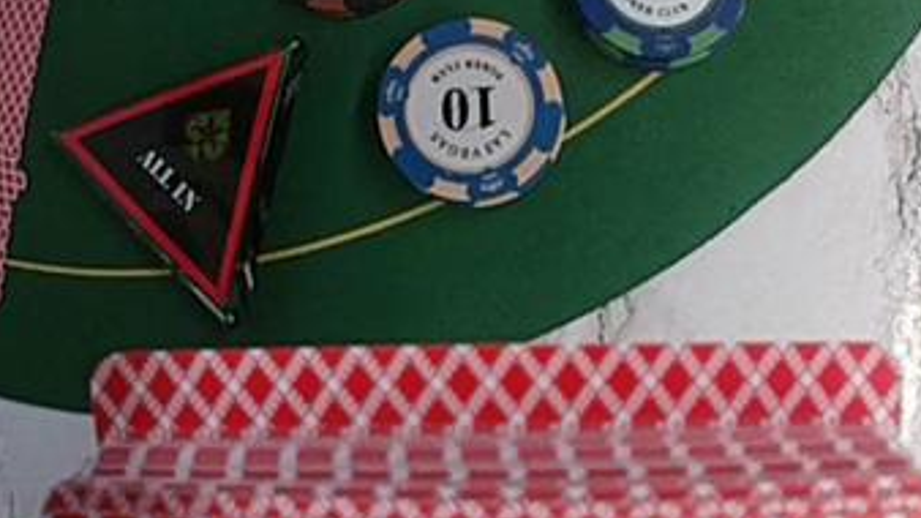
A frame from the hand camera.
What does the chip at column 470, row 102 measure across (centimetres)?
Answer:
4.0 centimeters.
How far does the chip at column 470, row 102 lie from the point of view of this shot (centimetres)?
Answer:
19.4 centimeters.
